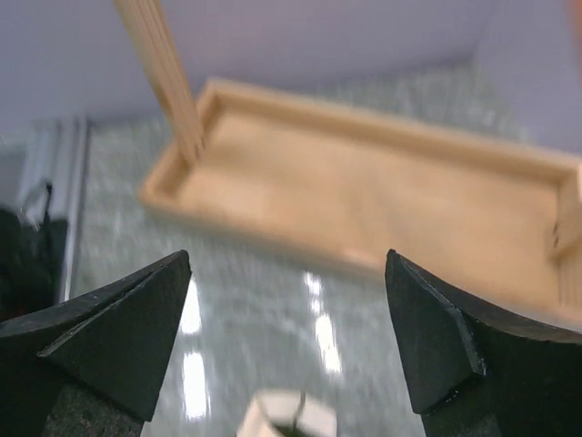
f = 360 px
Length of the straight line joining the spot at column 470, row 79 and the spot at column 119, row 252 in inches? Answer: 25.5 inches
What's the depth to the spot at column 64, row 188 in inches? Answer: 21.1 inches
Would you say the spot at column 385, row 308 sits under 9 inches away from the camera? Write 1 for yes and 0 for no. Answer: 0
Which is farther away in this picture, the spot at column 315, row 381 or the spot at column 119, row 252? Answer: the spot at column 119, row 252
